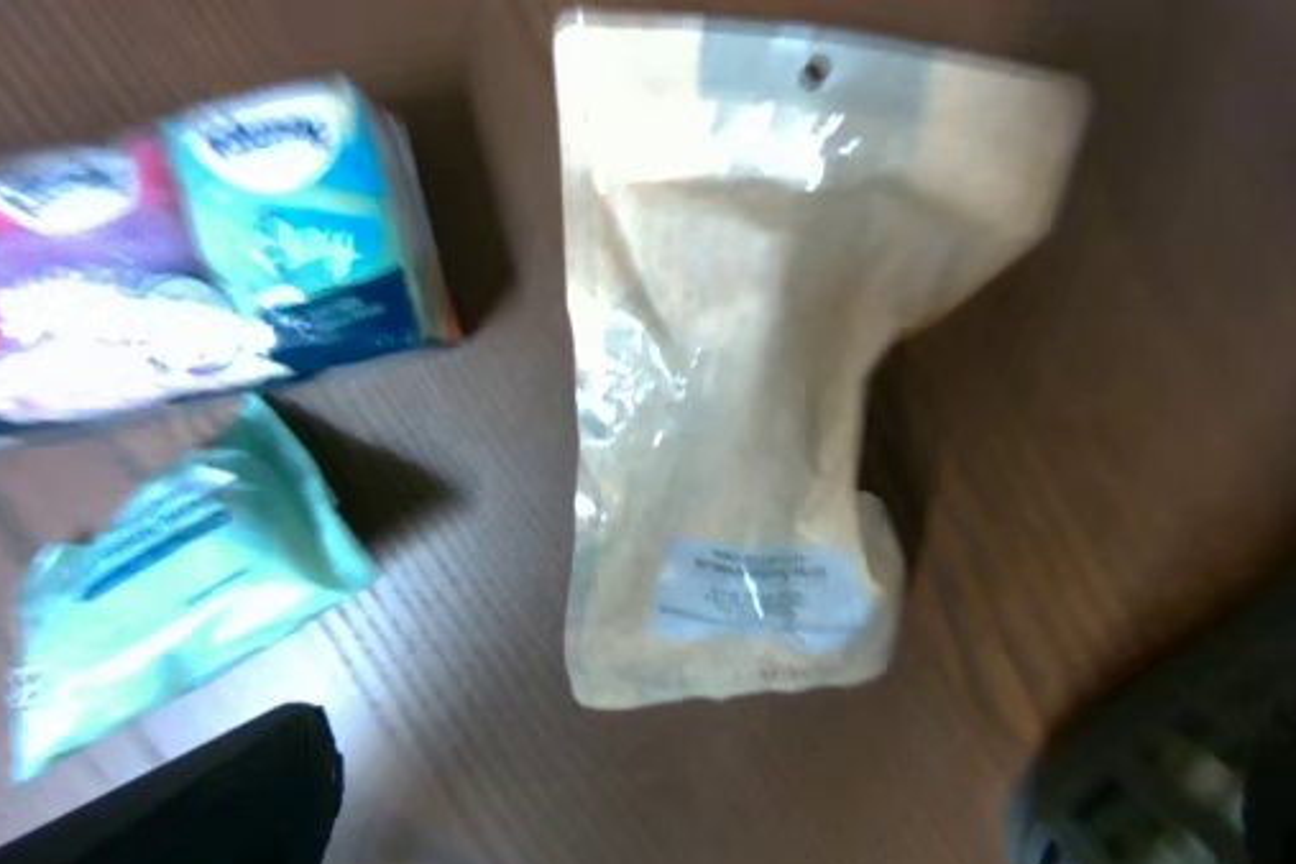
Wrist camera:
longest extent of the teal packet at 226,553: 10.4 cm
the teal packet at 226,553 width across: 5.3 cm
distance camera to the beige pouch at 816,169: 26.0 cm
